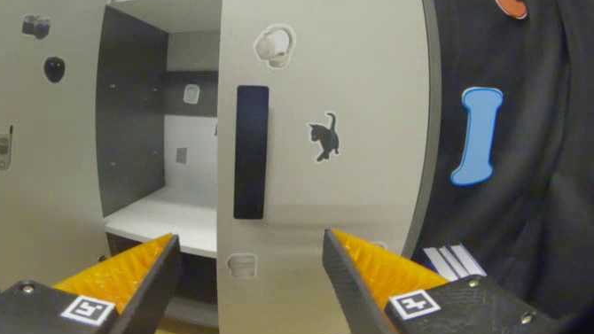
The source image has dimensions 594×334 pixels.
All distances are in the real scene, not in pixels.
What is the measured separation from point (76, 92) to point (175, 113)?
1.124 feet

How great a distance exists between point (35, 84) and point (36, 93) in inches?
0.51

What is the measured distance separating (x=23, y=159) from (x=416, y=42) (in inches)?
20.21

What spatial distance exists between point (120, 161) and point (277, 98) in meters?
0.357

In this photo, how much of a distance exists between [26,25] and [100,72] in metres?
0.184

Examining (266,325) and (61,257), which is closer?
(61,257)

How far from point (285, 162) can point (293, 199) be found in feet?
0.182

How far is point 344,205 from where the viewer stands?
35.9 cm

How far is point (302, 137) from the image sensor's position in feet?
1.104

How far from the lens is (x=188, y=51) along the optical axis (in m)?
0.598

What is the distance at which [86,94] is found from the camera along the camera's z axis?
1.089ft

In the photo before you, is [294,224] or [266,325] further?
[266,325]

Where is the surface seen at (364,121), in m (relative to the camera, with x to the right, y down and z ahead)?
(0.082, -0.058, 0.330)

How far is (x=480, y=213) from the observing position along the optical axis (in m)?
0.760

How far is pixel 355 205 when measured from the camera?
35.9 cm

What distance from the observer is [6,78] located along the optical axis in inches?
6.86

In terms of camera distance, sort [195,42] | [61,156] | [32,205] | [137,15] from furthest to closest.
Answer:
[195,42]
[137,15]
[61,156]
[32,205]

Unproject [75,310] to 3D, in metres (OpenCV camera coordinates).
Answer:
(-0.067, 0.059, 0.062)

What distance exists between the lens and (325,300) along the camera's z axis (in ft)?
1.322

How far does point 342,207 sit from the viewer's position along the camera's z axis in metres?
0.360

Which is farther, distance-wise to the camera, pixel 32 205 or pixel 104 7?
pixel 104 7

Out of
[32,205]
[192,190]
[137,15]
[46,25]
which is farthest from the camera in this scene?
[192,190]

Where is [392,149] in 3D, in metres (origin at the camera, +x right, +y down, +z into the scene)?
(0.117, -0.021, 0.338)
